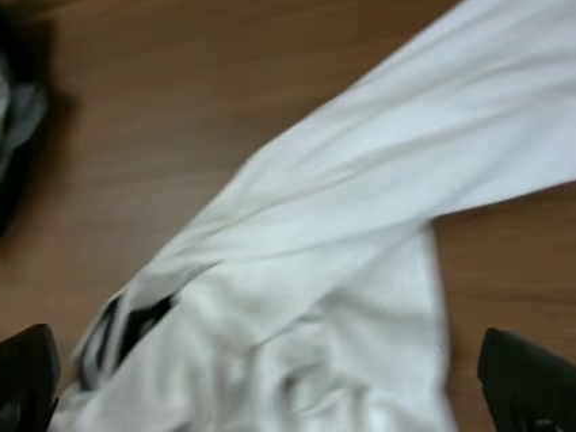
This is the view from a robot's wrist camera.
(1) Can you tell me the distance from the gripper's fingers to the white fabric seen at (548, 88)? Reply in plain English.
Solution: Close to 10.1 inches.
